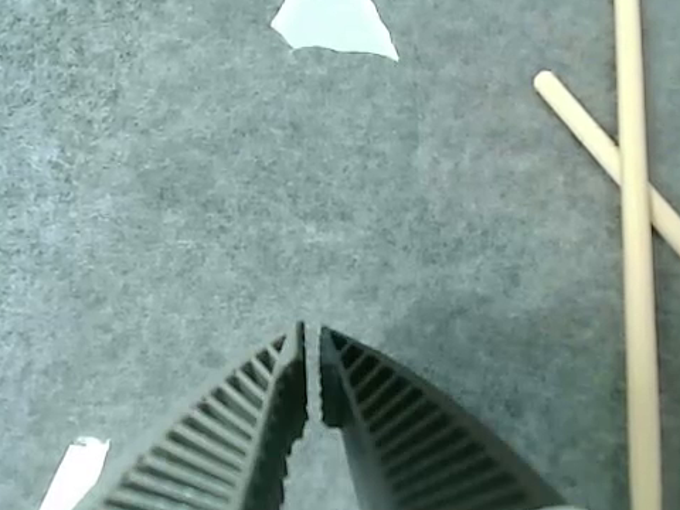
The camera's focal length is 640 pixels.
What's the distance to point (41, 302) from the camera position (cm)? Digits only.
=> 16.4
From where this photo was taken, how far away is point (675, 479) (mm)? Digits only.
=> 128
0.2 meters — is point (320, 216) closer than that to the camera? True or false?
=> True
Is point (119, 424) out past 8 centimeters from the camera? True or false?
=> True
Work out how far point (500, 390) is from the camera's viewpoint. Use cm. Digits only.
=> 13.7
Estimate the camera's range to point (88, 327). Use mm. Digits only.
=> 160
